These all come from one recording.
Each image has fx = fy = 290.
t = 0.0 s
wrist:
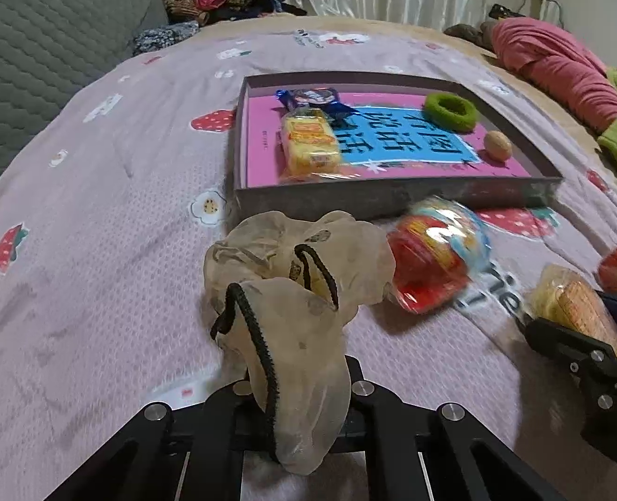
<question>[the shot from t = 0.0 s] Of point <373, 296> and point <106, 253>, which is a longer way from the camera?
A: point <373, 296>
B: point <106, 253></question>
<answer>B</answer>
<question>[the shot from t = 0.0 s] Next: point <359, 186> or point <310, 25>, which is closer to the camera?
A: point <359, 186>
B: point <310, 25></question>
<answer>A</answer>
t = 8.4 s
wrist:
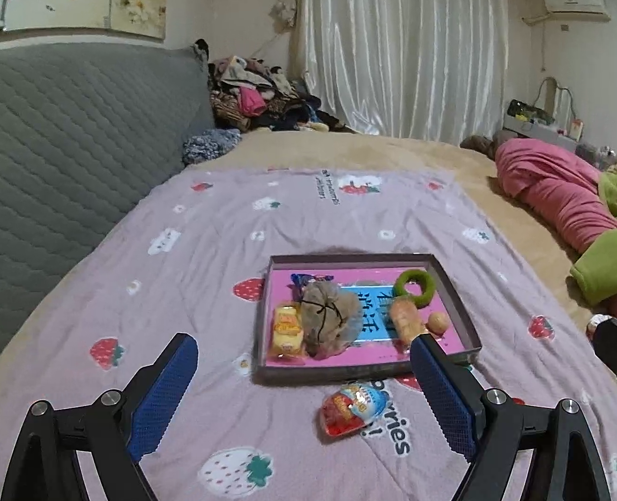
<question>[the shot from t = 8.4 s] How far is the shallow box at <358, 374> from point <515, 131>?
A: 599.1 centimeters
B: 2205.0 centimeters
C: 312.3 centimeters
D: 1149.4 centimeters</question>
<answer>C</answer>
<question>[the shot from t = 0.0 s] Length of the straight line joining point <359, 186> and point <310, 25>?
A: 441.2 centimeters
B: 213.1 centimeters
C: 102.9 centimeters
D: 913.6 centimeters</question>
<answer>C</answer>
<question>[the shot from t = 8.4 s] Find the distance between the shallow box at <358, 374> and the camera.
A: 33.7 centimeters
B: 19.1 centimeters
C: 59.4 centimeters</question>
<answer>A</answer>
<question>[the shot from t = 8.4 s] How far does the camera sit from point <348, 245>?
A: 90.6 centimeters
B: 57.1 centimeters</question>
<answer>B</answer>
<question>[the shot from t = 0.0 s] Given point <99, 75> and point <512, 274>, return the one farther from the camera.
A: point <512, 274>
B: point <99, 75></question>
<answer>B</answer>
